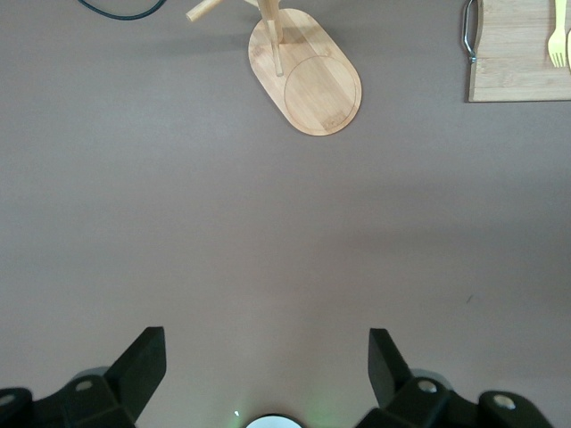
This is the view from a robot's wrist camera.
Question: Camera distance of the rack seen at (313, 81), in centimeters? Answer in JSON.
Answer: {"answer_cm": 57.4}

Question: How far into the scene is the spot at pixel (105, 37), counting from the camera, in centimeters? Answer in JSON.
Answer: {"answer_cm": 57.7}

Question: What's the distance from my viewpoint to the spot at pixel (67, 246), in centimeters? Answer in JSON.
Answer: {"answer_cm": 65.4}

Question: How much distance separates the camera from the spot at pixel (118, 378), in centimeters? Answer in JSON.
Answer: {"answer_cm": 11.4}

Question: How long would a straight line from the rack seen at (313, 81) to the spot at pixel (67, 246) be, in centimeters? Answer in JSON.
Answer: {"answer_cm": 54.8}

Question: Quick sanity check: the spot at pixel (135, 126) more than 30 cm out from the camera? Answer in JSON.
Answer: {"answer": true}

